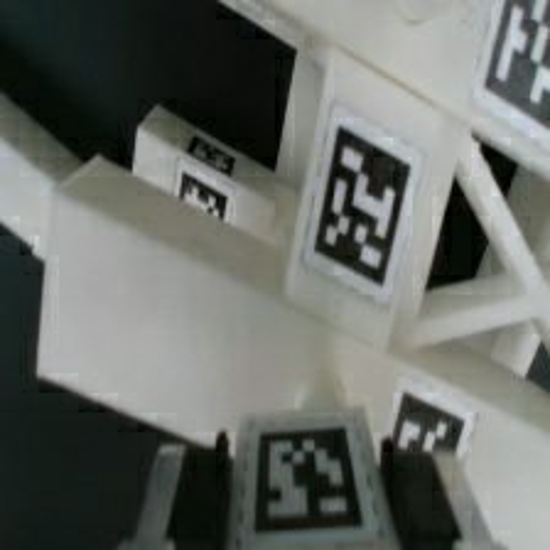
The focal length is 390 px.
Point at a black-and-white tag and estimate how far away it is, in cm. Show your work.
Position in the image: (367, 175)
Endpoints: (316, 195), (407, 214)
Size in pixels = √((407 - 316)² + (214 - 195)²) = 93 px
Real size ≈ 2.4 cm
Distance = focal length · real size / size in pixels = 390 · 2.4 / 93 = 10.1 cm
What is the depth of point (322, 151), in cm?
9.9
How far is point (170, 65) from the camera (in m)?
0.186
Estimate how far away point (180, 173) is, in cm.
16.6
